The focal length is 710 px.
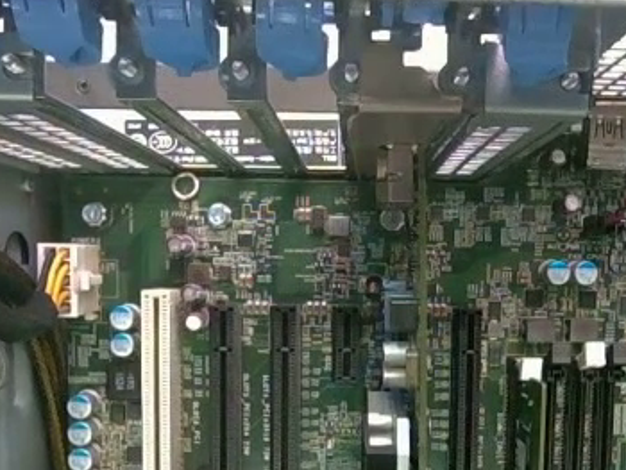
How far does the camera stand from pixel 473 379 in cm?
23.3

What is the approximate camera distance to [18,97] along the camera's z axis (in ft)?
0.452

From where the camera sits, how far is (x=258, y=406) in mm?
240

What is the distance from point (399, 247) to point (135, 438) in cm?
11.2

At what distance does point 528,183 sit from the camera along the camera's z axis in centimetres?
23.7

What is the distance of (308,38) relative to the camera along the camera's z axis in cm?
12.4

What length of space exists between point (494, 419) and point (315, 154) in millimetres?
108

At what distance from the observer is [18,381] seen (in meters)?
0.232

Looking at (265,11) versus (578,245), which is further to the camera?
(578,245)

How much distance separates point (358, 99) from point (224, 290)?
0.124m

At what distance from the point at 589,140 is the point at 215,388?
0.484ft

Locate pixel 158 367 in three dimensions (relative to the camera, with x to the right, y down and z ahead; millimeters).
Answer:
(-50, 43, 232)

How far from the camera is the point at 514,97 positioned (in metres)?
0.131

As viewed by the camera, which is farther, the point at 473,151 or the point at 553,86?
the point at 473,151

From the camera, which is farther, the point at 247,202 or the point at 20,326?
the point at 247,202

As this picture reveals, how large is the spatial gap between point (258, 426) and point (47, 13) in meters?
0.156

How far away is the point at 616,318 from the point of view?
23.3 centimetres

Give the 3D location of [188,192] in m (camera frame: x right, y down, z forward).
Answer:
(-0.041, -0.014, 0.245)

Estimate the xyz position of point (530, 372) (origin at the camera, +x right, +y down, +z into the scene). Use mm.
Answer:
(69, 43, 215)

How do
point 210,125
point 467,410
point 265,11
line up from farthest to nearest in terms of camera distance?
point 467,410 > point 210,125 > point 265,11

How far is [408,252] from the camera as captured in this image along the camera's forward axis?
0.239m

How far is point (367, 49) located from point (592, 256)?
140 millimetres

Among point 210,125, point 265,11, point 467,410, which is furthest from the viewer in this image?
point 467,410
